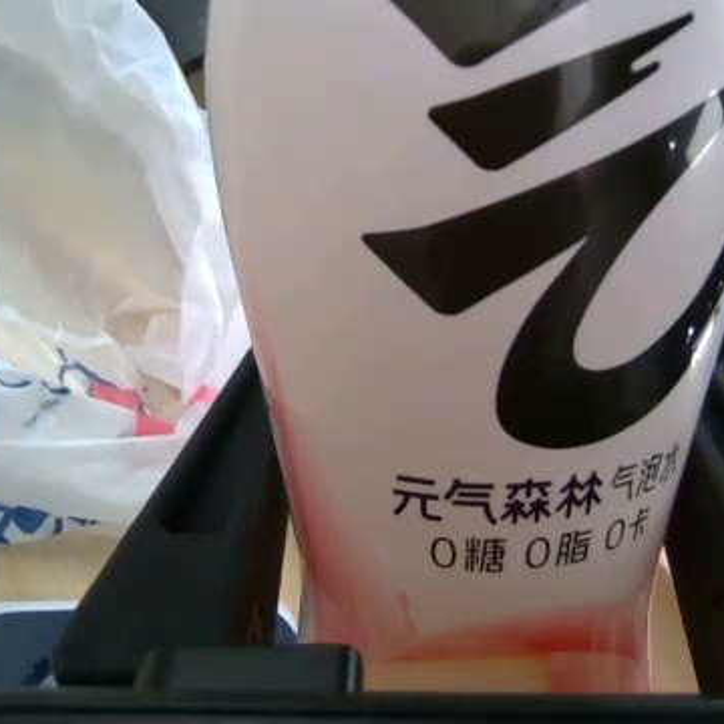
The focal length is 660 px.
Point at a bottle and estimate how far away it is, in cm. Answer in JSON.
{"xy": [491, 157], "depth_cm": 5.5}
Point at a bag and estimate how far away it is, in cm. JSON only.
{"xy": [13, 340], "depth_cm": 30.3}
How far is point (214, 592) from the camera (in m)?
0.072
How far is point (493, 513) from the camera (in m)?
0.073
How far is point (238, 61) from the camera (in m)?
0.057
